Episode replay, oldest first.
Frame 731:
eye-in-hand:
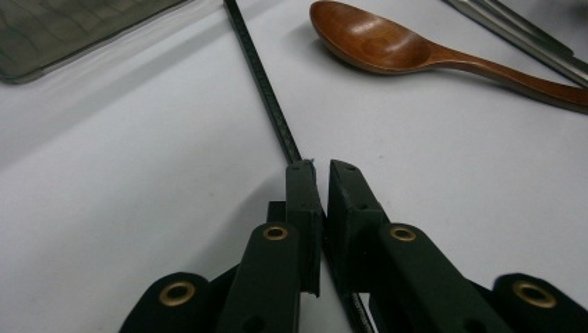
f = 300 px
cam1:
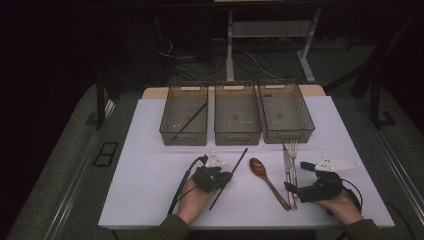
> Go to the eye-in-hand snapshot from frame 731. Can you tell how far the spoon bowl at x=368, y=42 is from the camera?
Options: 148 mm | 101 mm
148 mm
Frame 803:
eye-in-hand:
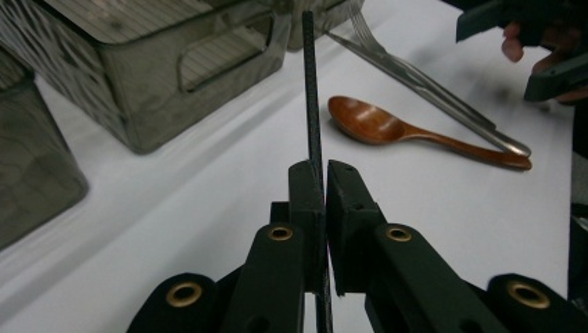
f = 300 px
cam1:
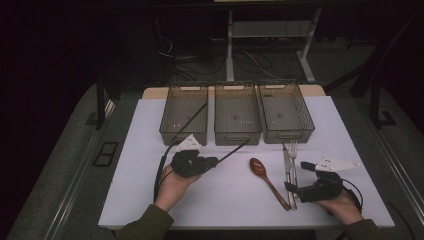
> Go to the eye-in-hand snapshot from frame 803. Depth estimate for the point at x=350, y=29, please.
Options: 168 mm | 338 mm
338 mm
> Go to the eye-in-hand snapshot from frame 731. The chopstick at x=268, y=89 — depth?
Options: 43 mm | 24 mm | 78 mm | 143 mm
143 mm
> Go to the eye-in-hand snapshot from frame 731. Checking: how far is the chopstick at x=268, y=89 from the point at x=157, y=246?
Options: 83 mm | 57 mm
83 mm
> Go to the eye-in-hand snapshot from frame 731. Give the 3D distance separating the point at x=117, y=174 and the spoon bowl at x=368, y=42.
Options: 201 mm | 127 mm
127 mm
